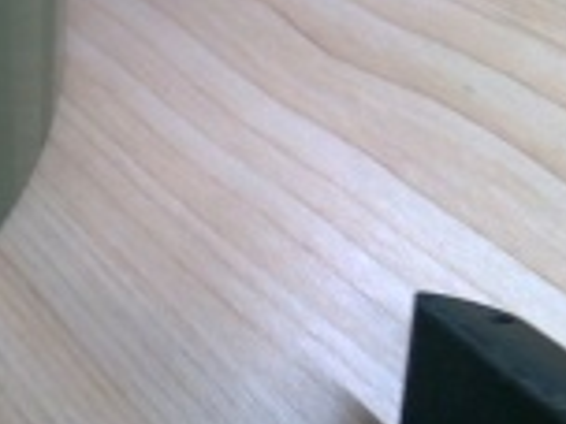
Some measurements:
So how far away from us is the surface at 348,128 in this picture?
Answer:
14.2 centimetres
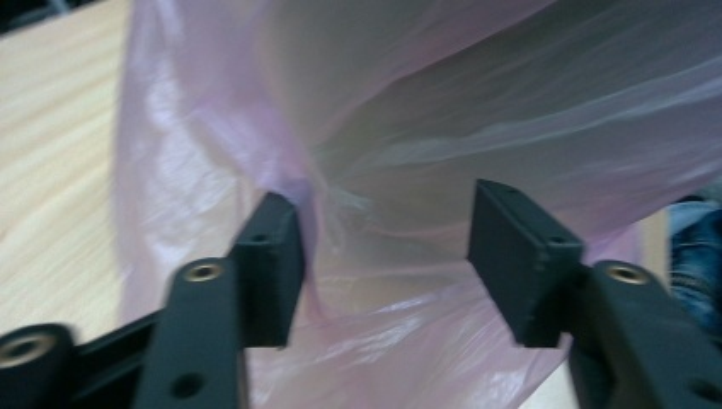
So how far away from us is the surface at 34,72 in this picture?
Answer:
33.1 centimetres
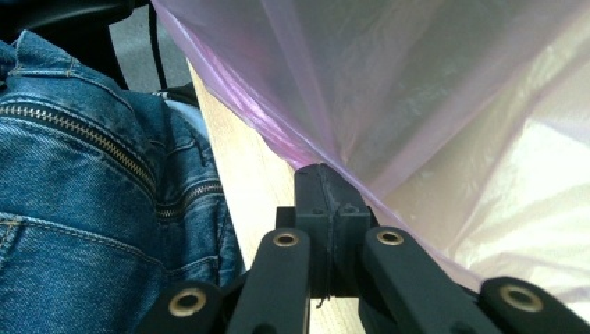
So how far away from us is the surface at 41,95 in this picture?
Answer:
16.5 centimetres
